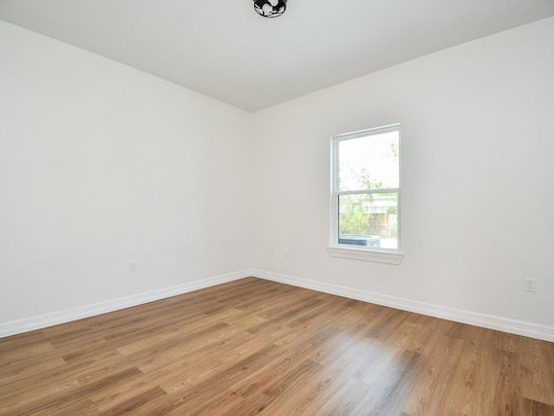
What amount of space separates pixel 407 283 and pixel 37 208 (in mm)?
3950

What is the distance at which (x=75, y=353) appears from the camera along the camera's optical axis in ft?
7.25

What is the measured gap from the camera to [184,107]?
3844mm

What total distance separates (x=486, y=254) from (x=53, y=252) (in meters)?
4.29

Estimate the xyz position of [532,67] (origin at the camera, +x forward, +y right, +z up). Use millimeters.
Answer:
(2468, 2308, 1269)

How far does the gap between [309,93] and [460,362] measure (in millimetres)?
3570

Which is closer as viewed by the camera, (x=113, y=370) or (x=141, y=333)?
(x=113, y=370)

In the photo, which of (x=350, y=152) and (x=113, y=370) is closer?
(x=113, y=370)

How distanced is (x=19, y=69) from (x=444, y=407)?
4320 millimetres

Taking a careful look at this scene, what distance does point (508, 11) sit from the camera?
2312 millimetres

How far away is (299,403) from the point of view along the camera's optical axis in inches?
63.4

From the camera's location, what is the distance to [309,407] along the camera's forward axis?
158 centimetres

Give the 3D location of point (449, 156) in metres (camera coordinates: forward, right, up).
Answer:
(2.88, 1.82, 0.54)

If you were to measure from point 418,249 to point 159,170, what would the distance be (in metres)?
3.31

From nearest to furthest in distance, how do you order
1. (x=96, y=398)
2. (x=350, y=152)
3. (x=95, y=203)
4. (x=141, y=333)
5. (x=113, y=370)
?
(x=96, y=398), (x=113, y=370), (x=141, y=333), (x=95, y=203), (x=350, y=152)

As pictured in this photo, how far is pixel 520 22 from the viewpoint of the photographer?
2462 millimetres

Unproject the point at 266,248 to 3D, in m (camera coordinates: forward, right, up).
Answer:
(4.61, -0.18, -0.69)

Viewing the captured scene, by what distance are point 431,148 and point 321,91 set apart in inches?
67.8

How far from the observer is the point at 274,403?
5.28 feet

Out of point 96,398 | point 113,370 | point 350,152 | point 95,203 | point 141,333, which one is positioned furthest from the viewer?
point 350,152

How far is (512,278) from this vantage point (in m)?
2.54

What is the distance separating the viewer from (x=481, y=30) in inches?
101

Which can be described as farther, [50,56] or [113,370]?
[50,56]
